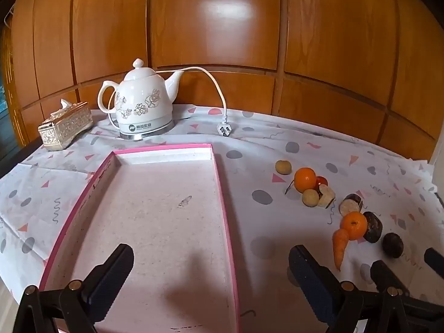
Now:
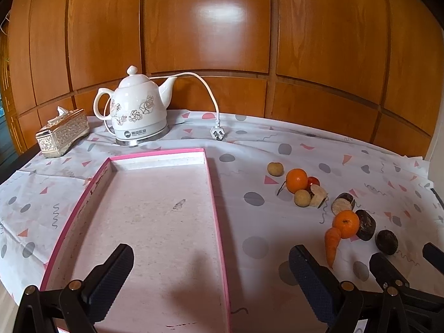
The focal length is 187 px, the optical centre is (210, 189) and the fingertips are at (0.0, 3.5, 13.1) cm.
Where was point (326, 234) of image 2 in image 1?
[333, 235]
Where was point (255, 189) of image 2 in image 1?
[263, 187]
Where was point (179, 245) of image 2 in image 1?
[184, 243]
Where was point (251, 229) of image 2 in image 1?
[258, 228]
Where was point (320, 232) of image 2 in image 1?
[328, 233]
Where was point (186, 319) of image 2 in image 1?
[191, 322]
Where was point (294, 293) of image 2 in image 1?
[301, 295]
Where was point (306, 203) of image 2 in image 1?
[314, 203]
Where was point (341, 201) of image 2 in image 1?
[349, 202]
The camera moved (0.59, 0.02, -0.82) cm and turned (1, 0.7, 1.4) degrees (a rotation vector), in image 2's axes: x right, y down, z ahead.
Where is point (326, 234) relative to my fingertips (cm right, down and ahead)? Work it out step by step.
Same point in image 1: (333, 235)
Lens distortion: too large to triangulate
Depth ≈ 20.4 cm
Right of the camera ≈ 15.0 cm
Down from the camera ≈ 5.8 cm
Offset = (right, down, depth) - fingertips = (15.0, 5.8, 20.4) - (0.0, 3.5, 13.1) = (15.0, 2.3, 7.3) cm
Would closing now pinch that exact spot? no
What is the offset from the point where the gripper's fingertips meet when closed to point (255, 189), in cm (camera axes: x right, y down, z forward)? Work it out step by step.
Same point in image 1: (263, 187)
Lens distortion: small
Without the rotation = (263, 187) rotated by (-1, -0.7, -1.4) degrees = (261, 189)
Shift in x = 261 - 255 = 6 px, too small to triangulate
Depth ≈ 28.4 cm
Right of the camera ≈ 7.0 cm
Down from the camera ≈ 0.0 cm
Offset = (right, down, depth) - fingertips = (7.0, 0.0, 28.4) - (0.0, 3.5, 13.1) = (7.0, -3.5, 15.3) cm
Would closing now pinch that exact spot? no
